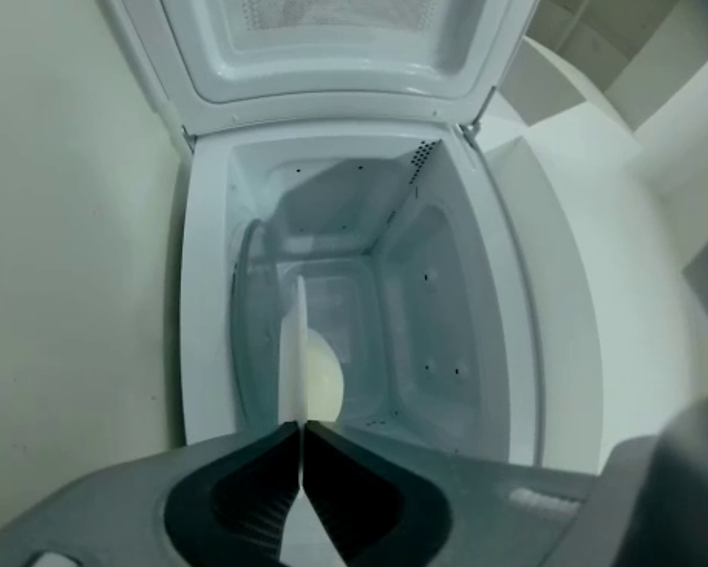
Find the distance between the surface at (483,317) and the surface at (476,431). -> Roughly 3.7 inches
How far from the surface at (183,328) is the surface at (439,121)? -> Roughly 9.7 inches
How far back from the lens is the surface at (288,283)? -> Roughly 15.5 inches
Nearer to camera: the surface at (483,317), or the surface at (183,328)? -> The surface at (183,328)
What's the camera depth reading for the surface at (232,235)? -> Roughly 5.8 inches
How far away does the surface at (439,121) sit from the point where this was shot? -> Roughly 7.1 inches
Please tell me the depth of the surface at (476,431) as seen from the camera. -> Roughly 6.5 inches
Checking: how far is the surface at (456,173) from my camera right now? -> Roughly 7.3 inches
